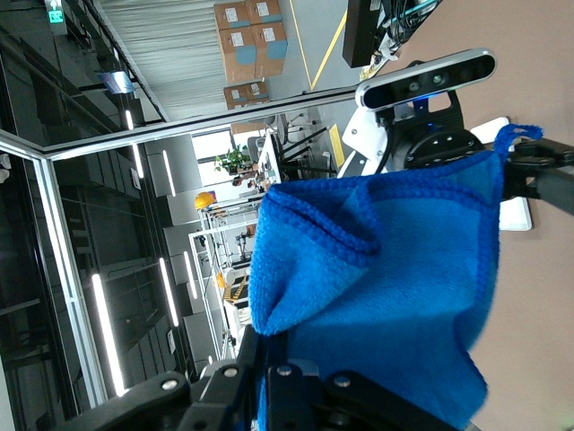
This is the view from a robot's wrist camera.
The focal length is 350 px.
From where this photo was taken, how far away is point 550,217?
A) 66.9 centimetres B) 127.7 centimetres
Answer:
A
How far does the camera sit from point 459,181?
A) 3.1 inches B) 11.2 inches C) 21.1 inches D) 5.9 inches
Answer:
D
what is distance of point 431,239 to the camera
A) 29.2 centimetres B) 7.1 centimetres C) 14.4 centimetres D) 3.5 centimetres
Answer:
C
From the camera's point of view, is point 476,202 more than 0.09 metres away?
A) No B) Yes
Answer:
B
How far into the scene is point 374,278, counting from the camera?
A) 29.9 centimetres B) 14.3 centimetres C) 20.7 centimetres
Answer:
B
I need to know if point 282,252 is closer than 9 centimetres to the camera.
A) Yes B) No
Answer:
B
